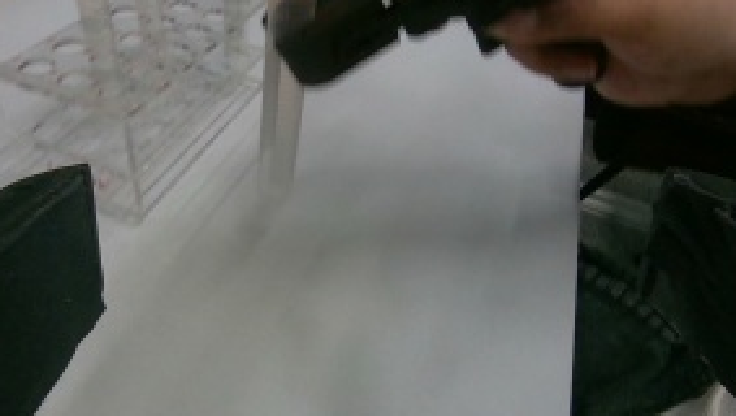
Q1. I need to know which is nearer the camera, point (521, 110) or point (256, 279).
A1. point (256, 279)

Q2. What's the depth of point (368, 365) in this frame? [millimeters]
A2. 255

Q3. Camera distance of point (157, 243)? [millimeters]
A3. 284

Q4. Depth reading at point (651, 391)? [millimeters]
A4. 314

